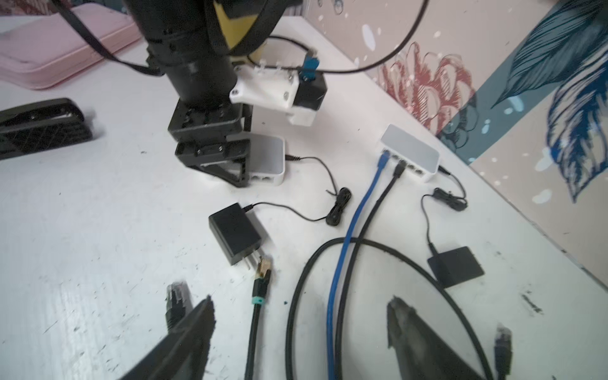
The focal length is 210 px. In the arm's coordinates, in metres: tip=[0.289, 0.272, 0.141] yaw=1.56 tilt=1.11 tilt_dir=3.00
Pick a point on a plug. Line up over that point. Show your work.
Plug: at (262, 266)
Going straight down, the gripper lands at: (265, 332)
Offset right in the image ≈ -0.010 m
Offset up in the image ≈ 0.053 m
Image right, in the arm's axes = (cos(yaw), sin(yaw)) = (cos(1.56), sin(1.56)) = (0.011, 1.000)
Image up, in the arm's axes = (-sin(yaw), cos(yaw)) = (-1.000, 0.011)
Move = offset right × image right + offset up × image up = -0.010 × (0.011, 1.000) + 0.053 × (-1.000, 0.011) = (-0.053, -0.009) m
New position = tip + move = (0.289, 0.272) + (-0.053, -0.009) = (0.236, 0.263) m
Distance to move = √((-0.053)² + (-0.009)²) = 0.054 m
Already lined up (within 0.02 m)? 0.054 ≥ 0.02, so no
